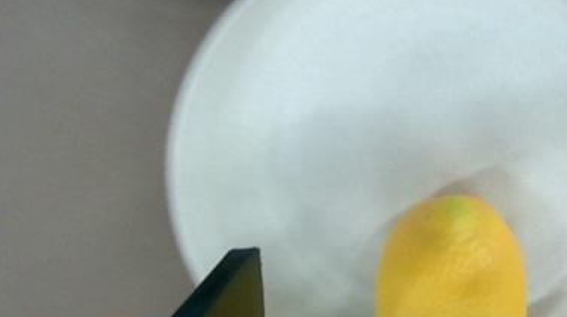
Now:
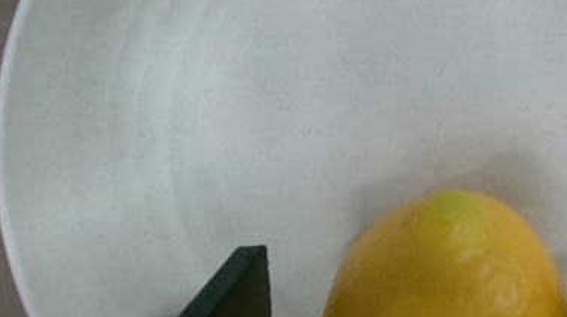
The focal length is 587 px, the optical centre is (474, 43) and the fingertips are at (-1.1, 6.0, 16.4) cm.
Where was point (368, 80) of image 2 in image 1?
[399, 122]
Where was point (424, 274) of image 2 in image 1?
[438, 246]
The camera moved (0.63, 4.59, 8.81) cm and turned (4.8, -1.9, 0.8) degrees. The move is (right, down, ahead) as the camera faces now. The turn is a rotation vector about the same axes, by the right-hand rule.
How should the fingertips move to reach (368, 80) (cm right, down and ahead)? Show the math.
Match in image 1: (399, 122)
Lens distortion: small
Corrected for the turn = (399, 122) rotated by (-4.8, 1.9, -0.8) degrees = (419, 173)
Disparity in y = 173 − 80 = 93 px
Pixels from centre = 173 − 43 = 130 px
Depth = (focal length × move down − pixels from centre × move ahead) ÷ disparity = (587 × 4.59 − 130 × 8.81) ÷ 93 = (2694.33 − 1145.3) ÷ 93 = 1549.03 ÷ 93 = 16.7 cm
Right of the camera = (x − centre x) × depth ÷ focal length = (368 − 474) × 16.7 ÷ 587 = -3.0 cm
Down from the camera = (y − centre y) × depth ÷ focal length = (80 − 43) × 16.7 ÷ 587 = 1.1 cm
From the fingertips = (right, down, depth) − fingertips = (-3.0, 1.1, 16.7) − (-1.1, 6.0, 16.4) = (-1.9, -4.9, 0.3) cm
Between the fingers? no
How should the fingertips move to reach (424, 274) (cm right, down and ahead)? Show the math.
Match in image 1: (438, 246)
Lens distortion: small
Corrected for the turn = (438, 246) rotated by (-4.8, 1.9, -0.8) degrees = (460, 303)
Disparity in x = 460 − 424 = 36 px
Pixels from centre = 460 − 474 = -14 px
Depth = (focal length × move right − pixels from centre × move ahead) ÷ disparity = (587 × 0.63 − (-14) × 8.81) ÷ 36 = (369.81 − (-123.34)) ÷ 36 = 493.15 ÷ 36 = 13.7 cm
Right of the camera = (x − centre x) × depth ÷ focal length = (424 − 474) × 13.7 ÷ 587 = -1.2 cm
Down from the camera = (y − centre y) × depth ÷ focal length = (274 − 43) × 13.7 ÷ 587 = 5.4 cm
From the fingertips = (right, down, depth) − fingertips = (-1.2, 5.4, 13.7) − (-1.1, 6.0, 16.4) = (-0.1, -0.6, -2.7) cm
Between the fingers? maybe
